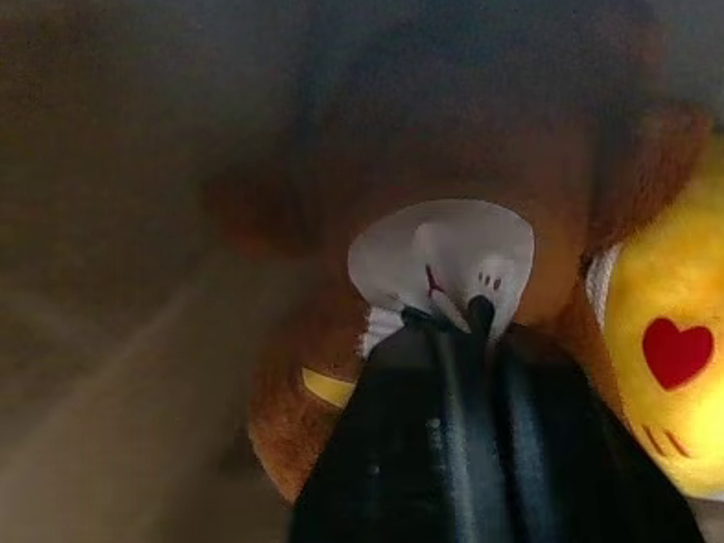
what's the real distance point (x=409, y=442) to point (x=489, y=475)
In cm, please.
0.8 cm
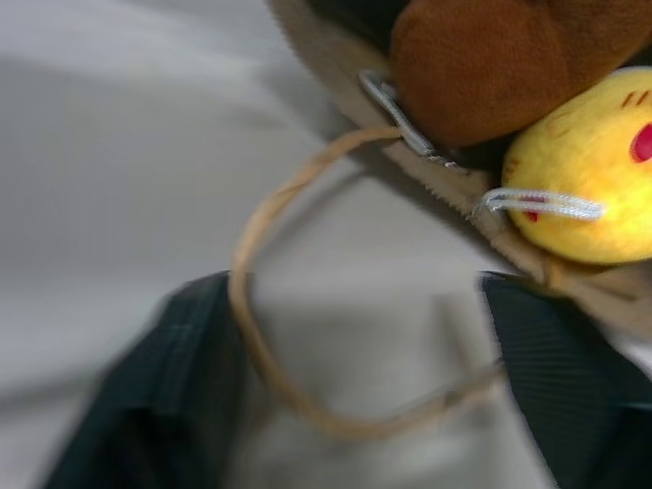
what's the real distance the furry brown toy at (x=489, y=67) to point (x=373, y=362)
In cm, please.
9.3 cm
